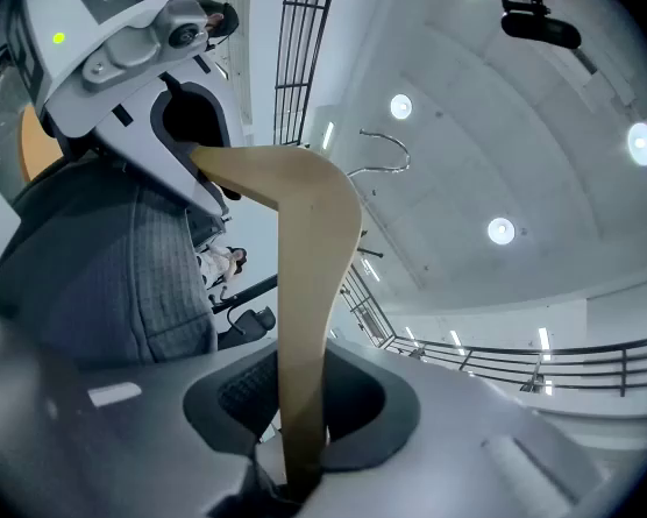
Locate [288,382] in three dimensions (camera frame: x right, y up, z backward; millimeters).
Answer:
(-19, -68, -84)

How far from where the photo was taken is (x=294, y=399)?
0.08 meters

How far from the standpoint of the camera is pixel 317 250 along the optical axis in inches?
3.76

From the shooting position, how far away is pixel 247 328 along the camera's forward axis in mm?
1475

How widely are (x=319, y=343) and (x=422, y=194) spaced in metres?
5.38

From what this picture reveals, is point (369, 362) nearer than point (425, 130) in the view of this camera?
Yes

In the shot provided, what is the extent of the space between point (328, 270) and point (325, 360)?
4.9 centimetres

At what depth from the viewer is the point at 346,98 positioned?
3844mm

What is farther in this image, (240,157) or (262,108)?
(262,108)

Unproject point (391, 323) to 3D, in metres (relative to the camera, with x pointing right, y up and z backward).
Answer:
(2.368, -2.215, -5.744)

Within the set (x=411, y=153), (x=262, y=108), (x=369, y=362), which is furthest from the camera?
(x=411, y=153)

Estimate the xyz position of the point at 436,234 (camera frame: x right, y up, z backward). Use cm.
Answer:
(327.7, 68.1, -459.4)

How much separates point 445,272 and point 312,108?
19.659ft

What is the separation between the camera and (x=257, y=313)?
158.6 cm

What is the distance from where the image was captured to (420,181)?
4185 millimetres

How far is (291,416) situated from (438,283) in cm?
641.8

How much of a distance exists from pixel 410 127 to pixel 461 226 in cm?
281.2

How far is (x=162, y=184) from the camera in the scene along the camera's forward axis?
0.07 meters

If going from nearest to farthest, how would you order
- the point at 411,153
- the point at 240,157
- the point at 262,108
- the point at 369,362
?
the point at 369,362 → the point at 240,157 → the point at 262,108 → the point at 411,153

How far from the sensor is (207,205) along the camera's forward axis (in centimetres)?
10.8

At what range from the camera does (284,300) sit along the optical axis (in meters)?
0.09

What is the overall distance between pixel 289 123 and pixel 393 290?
625.6 centimetres

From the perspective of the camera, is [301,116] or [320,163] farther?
[301,116]
